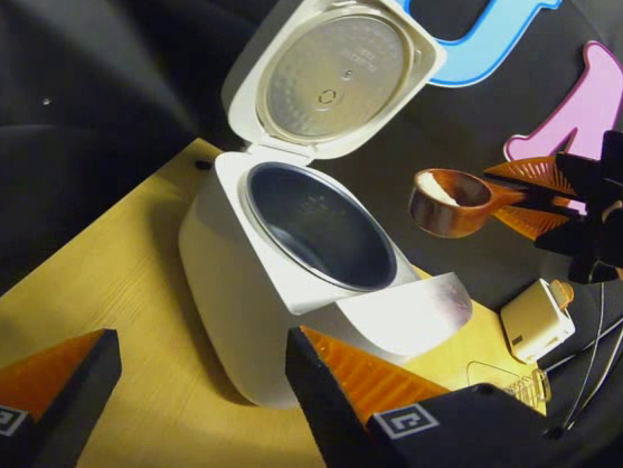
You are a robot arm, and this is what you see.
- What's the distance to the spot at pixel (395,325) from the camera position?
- 245 millimetres
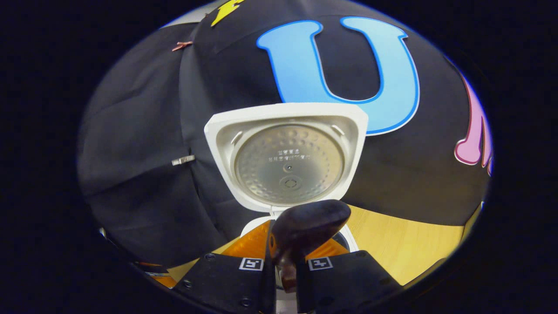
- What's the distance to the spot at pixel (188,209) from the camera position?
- 496 millimetres
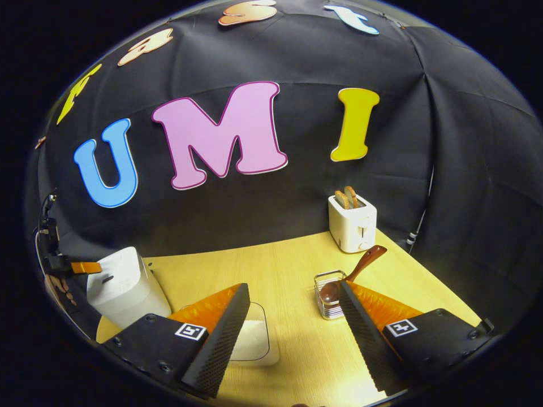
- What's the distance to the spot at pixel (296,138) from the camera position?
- 509 millimetres
